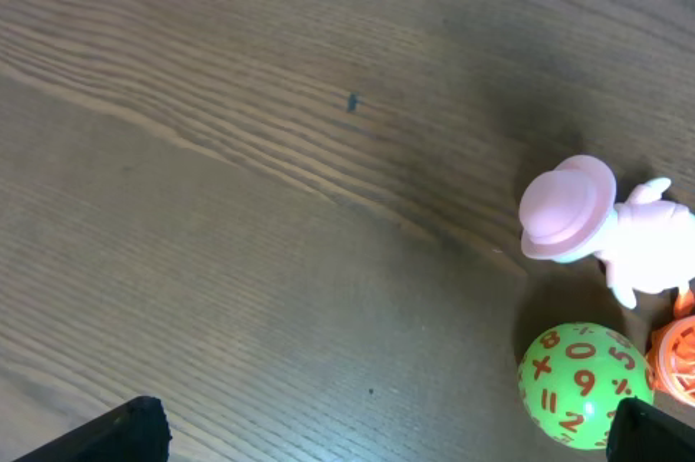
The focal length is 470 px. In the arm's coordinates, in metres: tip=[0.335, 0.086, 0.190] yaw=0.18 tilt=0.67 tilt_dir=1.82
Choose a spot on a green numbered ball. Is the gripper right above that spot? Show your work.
Green numbered ball: pixel (582, 366)
Spot straight below the gripper: (392, 381)
Gap right in the picture ≈ 0.093 m
Gap up in the picture ≈ 0.010 m
Picture right, in the arm's axes = (cos(yaw), sin(yaw)) = (cos(0.18), sin(0.18)) = (0.984, 0.179)
Picture up, in the arm's axes = (-sin(yaw), cos(yaw)) = (-0.179, 0.984)
Move = gap right * picture right + gap up * picture up = 0.093 * (0.984, 0.179) + 0.010 * (-0.179, 0.984) = (0.090, 0.026) m
New position = tip + move = (0.335, 0.086) + (0.090, 0.026) = (0.425, 0.112) m
Distance to move = sqrt(0.090^2 + 0.026^2) = 0.094 m
Lined up (within 0.02 m)? 0.094 >= 0.02, so no
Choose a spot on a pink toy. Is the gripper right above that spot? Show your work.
Pink toy: pixel (649, 238)
Spot straight below the gripper: (392, 381)
Gap right in the picture ≈ 0.144 m
Gap up in the picture ≈ 0.081 m
Picture right, in the arm's axes = (cos(yaw), sin(yaw)) = (cos(0.18), sin(0.18)) = (0.984, 0.179)
Picture up, in the arm's axes = (-sin(yaw), cos(yaw)) = (-0.179, 0.984)
Move = gap right * picture right + gap up * picture up = 0.144 * (0.984, 0.179) + 0.081 * (-0.179, 0.984) = (0.127, 0.105) m
New position = tip + move = (0.335, 0.086) + (0.127, 0.105) = (0.462, 0.191) m
Distance to move = sqrt(0.127^2 + 0.105^2) = 0.165 m
Lined up (within 0.02 m)? 0.165 >= 0.02, so no
